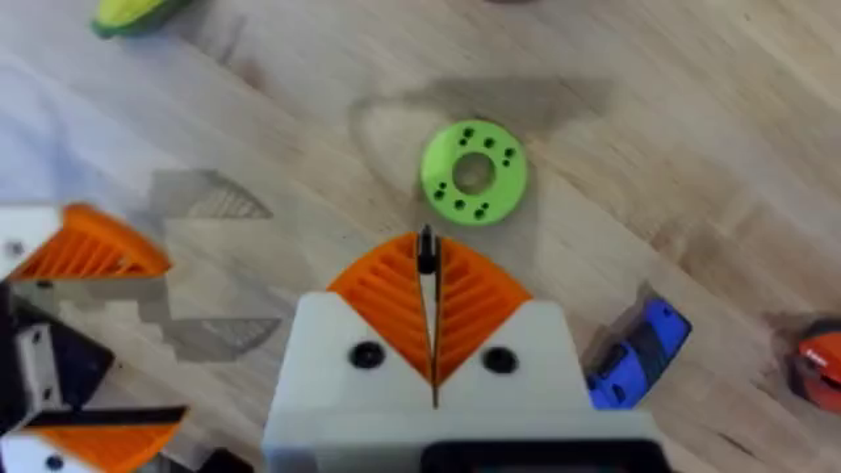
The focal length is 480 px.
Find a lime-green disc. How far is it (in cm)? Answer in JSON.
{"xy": [475, 171], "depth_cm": 41.8}
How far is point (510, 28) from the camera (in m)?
0.394
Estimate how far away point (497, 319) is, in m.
0.157
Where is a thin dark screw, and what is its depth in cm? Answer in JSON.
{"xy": [427, 250], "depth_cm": 18.2}
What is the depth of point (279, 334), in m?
0.453
